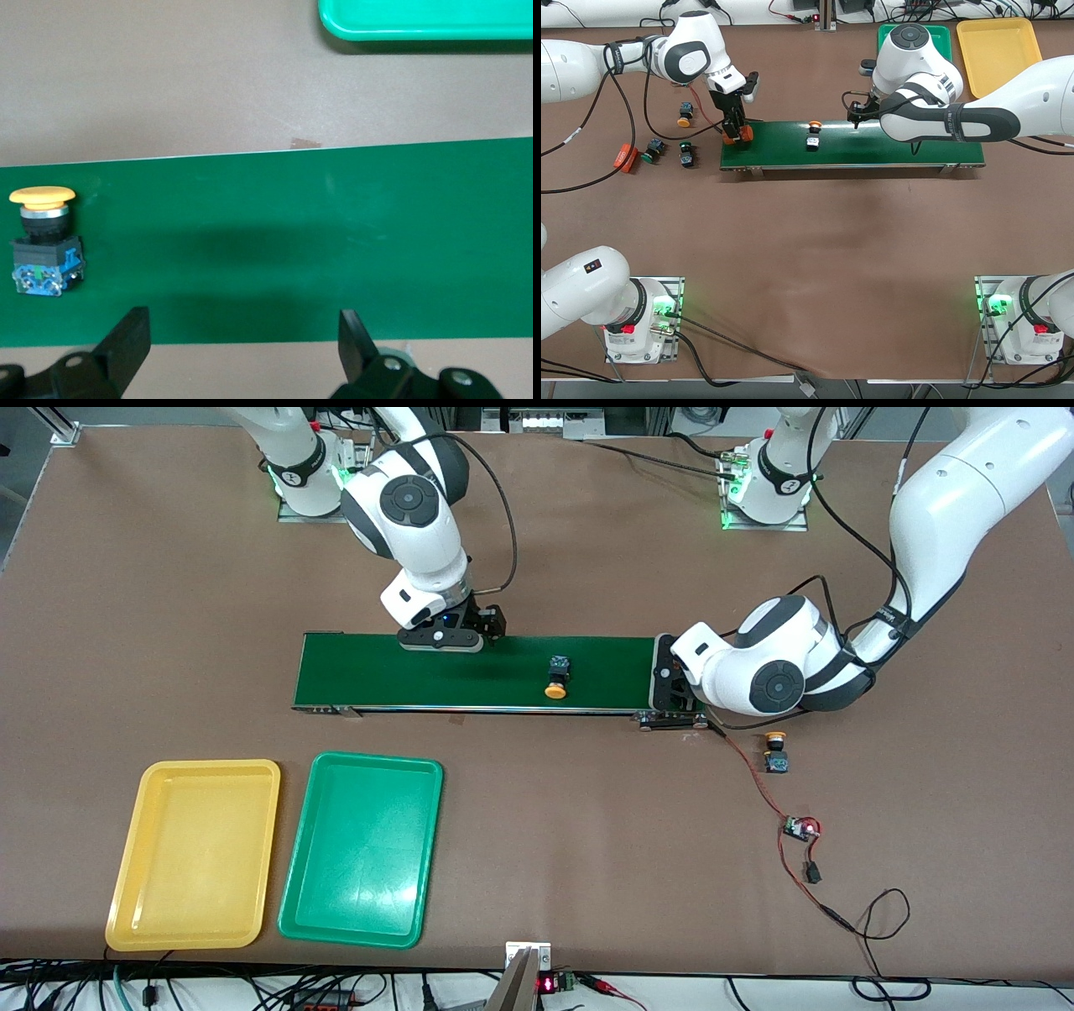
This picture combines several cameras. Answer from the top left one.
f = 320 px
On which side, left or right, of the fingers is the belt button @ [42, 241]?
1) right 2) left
2)
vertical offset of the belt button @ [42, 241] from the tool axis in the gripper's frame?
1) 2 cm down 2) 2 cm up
2)
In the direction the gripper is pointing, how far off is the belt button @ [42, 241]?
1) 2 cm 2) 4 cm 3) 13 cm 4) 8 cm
4)
